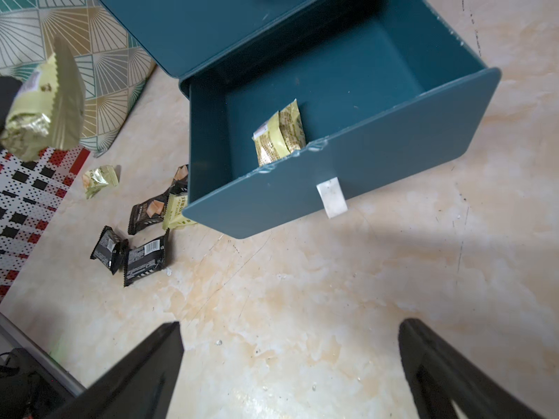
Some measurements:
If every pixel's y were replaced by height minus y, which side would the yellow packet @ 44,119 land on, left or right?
Left.
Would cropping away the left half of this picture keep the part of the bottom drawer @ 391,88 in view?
Yes.
